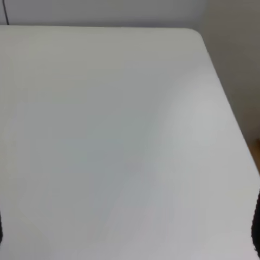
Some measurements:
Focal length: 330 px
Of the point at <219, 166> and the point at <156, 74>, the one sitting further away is the point at <156, 74>.
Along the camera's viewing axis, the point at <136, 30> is 27.9 inches out.
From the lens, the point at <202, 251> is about 15.8 inches away.
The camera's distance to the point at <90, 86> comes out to 22.8 inches.
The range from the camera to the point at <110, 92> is 22.6 inches.
